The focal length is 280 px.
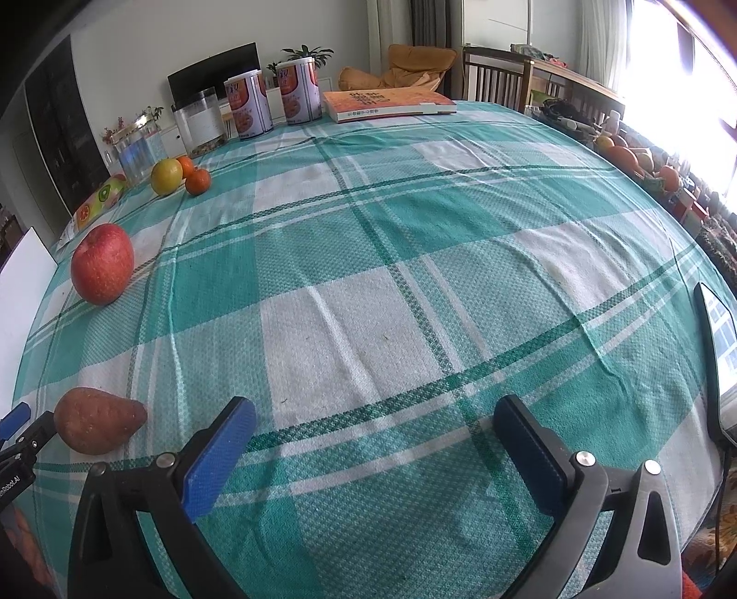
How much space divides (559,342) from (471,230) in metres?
0.095

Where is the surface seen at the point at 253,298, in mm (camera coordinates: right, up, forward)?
(-70, 11, 155)

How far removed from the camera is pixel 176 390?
0.120 m

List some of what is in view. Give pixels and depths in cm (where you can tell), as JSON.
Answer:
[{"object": "apple", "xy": [102, 263]}, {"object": "orange book", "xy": [387, 103], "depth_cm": 35.3}, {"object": "phone", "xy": [718, 359]}, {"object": "pear", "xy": [166, 177], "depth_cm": 25.7}, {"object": "sweet potato", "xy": [97, 419]}]

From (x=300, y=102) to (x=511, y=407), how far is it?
0.493m

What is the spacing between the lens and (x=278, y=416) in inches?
4.43

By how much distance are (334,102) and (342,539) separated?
1.734 feet

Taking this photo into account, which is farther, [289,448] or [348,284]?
[348,284]

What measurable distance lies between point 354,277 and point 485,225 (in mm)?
102

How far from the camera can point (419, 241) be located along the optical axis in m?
0.174

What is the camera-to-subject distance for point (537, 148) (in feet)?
0.949

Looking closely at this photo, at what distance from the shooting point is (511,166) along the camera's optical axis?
246 mm

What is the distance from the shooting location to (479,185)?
21.9 centimetres

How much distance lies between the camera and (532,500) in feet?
0.271

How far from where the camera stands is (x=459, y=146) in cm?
27.4

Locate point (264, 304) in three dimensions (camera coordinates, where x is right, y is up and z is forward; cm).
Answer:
(-6.1, 0.7, 15.1)

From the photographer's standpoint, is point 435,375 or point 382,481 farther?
point 435,375

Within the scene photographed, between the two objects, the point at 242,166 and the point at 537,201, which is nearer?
the point at 537,201
